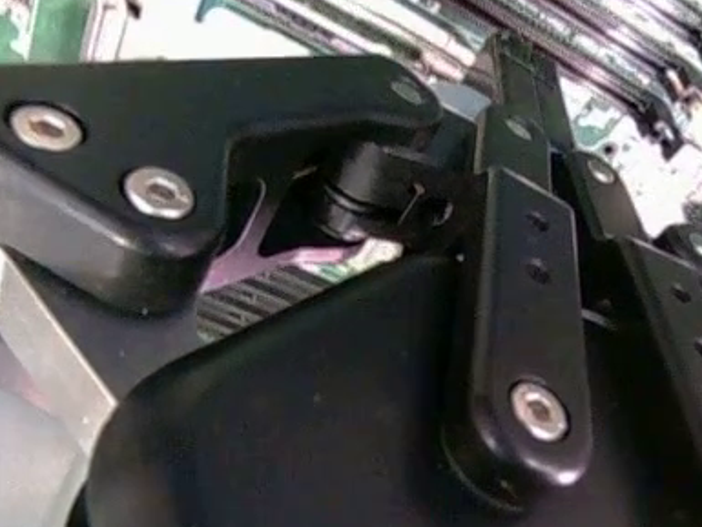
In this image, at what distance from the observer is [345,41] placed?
0.164 meters

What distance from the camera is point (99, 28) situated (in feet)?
0.550

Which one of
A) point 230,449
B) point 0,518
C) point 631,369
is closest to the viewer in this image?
point 230,449

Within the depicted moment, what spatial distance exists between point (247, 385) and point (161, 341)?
0.065 ft

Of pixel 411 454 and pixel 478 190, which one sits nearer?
pixel 411 454

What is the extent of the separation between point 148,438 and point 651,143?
13.4 cm

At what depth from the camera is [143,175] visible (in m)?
0.088

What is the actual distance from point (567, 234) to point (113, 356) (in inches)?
2.54

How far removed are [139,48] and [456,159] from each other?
0.266ft

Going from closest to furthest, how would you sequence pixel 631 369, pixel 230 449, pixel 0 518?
pixel 230 449
pixel 631 369
pixel 0 518

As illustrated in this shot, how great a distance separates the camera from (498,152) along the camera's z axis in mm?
122

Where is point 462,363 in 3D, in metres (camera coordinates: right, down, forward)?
(0.012, 0.011, 0.078)

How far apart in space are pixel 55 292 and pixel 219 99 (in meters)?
0.037

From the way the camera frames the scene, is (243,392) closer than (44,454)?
Yes

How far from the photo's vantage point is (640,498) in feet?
0.254

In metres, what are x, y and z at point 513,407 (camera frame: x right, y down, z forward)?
(0.017, 0.015, 0.072)

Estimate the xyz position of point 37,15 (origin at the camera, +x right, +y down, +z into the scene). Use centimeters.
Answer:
(-7.0, -5.5, 17.4)

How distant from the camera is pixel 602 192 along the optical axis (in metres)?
0.129

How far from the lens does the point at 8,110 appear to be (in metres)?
0.088

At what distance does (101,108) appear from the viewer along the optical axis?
0.095 meters

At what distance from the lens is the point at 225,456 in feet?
0.210

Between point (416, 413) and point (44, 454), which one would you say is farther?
point (44, 454)
